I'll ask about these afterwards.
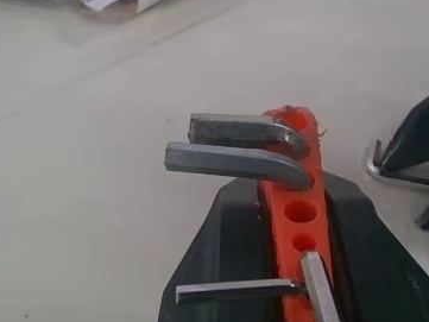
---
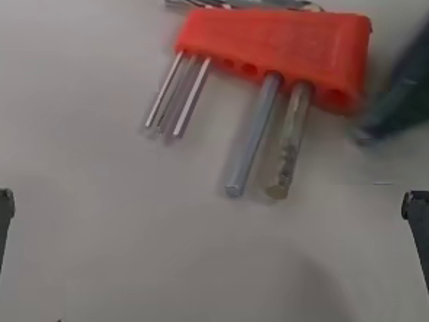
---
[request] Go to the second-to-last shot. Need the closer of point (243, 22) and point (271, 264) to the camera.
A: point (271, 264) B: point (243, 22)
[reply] A: point (271, 264)
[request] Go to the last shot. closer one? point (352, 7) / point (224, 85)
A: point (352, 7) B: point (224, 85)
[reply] B: point (224, 85)
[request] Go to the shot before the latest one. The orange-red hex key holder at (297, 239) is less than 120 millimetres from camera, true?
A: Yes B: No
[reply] A: Yes
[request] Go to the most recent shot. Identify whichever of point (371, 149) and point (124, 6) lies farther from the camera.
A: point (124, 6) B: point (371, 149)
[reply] A: point (124, 6)
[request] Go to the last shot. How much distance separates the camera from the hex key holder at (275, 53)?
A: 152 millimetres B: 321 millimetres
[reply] A: 152 millimetres
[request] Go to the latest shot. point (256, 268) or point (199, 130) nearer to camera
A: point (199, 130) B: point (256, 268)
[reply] B: point (256, 268)
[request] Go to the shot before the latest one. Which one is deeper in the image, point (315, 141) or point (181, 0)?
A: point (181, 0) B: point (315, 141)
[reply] A: point (181, 0)
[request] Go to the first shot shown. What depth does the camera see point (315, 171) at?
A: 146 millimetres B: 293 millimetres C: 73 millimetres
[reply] C: 73 millimetres
